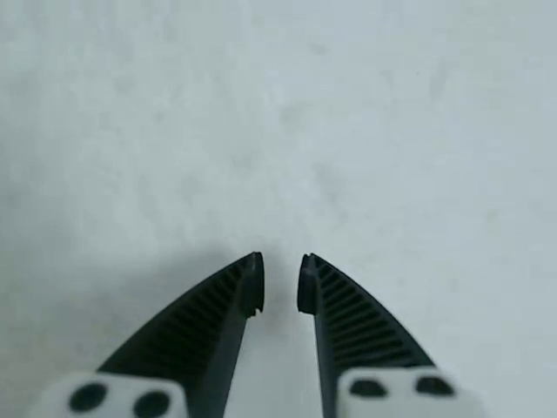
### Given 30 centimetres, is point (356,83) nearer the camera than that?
Yes

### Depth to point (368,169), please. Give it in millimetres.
159 millimetres

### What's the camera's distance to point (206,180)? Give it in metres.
0.153 metres

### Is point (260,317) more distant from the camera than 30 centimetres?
No

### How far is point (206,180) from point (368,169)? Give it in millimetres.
65 millimetres

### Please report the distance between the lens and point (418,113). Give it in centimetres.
16.0 centimetres

